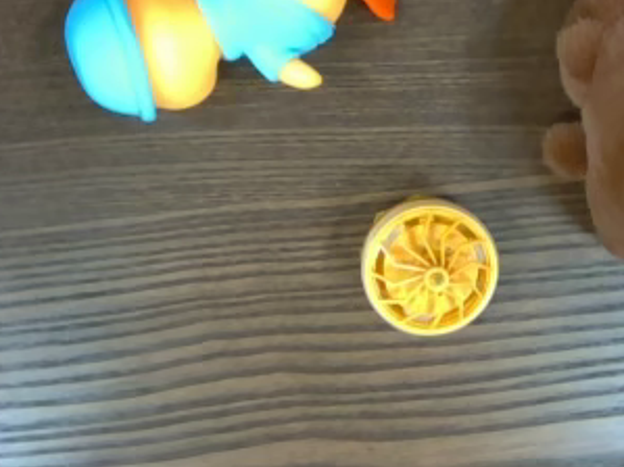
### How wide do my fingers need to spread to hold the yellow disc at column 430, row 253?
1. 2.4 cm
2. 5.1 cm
2

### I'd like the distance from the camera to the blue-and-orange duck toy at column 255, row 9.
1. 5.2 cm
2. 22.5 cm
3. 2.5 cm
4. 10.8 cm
2

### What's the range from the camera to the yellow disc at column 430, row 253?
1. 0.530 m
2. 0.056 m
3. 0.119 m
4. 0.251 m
4

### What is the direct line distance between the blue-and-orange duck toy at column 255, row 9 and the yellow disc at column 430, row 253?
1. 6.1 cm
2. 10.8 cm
2

